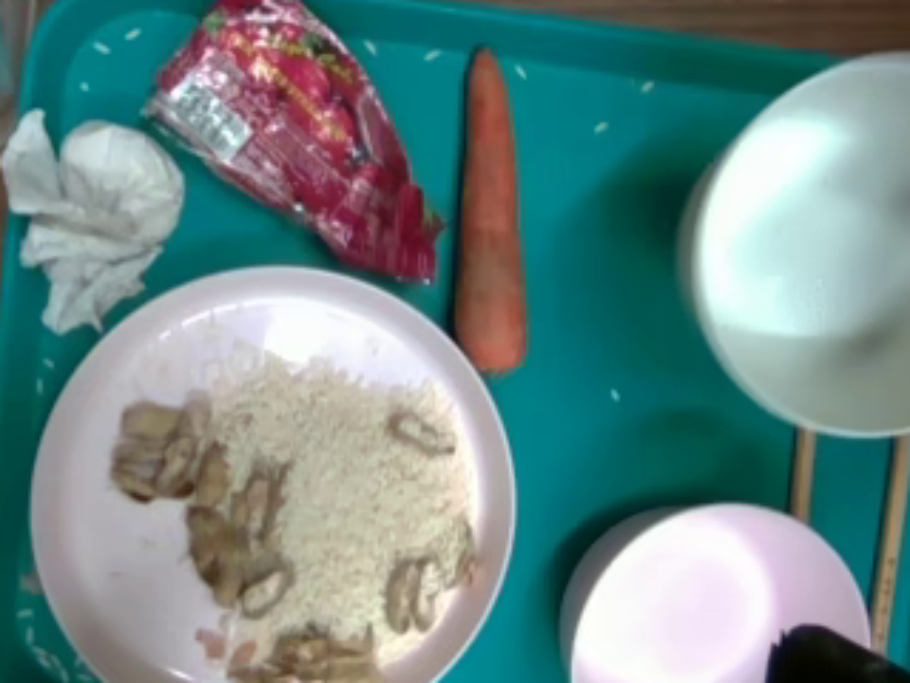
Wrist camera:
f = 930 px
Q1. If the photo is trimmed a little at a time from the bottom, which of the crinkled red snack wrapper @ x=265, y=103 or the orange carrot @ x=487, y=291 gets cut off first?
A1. the orange carrot

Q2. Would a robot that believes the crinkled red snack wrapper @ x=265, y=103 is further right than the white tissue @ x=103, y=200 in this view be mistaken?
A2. no

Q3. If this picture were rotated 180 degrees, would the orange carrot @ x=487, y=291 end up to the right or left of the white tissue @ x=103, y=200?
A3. left

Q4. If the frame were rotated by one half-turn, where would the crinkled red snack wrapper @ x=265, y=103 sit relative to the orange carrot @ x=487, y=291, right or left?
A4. right

